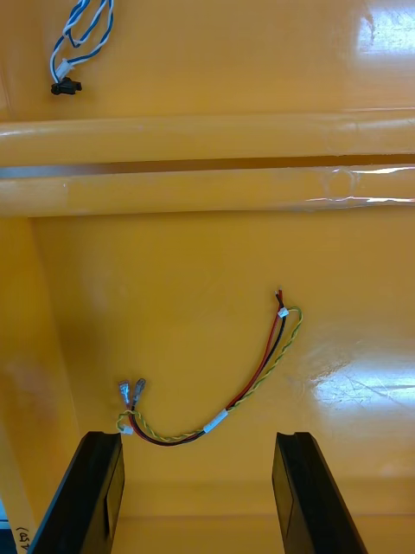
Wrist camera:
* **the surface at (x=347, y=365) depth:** 234 mm.
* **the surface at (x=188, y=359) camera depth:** 233 mm.
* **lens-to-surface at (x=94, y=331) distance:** 226 mm.
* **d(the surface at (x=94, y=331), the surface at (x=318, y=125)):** 178 mm.
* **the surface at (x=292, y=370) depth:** 236 mm.
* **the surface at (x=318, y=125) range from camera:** 121 mm.
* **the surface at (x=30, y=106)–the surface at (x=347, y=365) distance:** 250 mm.
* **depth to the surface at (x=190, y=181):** 127 mm.
